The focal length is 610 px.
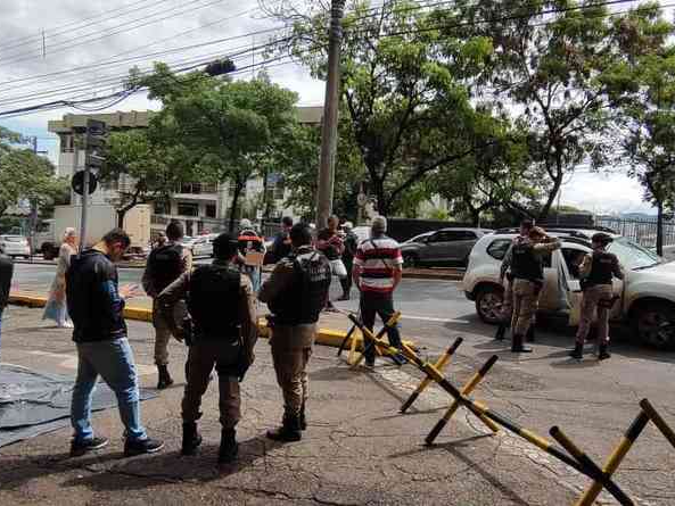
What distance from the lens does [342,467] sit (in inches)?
162

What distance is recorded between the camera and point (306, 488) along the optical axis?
12.5 ft

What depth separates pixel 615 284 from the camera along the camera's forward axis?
26.7 ft

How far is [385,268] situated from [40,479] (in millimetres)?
3854

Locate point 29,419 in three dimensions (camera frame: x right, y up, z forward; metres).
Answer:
(-2.49, -1.34, 4.99)

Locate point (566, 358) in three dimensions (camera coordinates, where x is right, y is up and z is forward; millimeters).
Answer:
(2833, -1310, 7396)

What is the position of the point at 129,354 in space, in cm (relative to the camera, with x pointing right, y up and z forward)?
(-145, -71, 428)

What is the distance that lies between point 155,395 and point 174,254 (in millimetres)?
1349

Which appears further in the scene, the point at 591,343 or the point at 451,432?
the point at 591,343

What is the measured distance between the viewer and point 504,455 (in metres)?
4.29

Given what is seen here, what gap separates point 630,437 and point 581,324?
455 cm

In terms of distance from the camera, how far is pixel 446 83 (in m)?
17.4

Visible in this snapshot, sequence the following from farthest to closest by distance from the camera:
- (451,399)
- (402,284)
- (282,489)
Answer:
1. (402,284)
2. (451,399)
3. (282,489)

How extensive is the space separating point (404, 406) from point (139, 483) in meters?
2.29

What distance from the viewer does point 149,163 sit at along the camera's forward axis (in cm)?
3350

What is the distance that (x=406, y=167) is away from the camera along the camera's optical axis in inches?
914

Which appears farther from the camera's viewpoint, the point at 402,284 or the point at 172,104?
the point at 172,104

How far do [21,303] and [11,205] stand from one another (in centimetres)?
3267

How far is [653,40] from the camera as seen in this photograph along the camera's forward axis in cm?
1765

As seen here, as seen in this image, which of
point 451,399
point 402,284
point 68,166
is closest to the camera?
point 451,399

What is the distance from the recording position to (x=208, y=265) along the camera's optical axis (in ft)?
13.6

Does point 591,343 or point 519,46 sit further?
point 519,46

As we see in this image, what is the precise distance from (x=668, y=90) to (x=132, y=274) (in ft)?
56.7
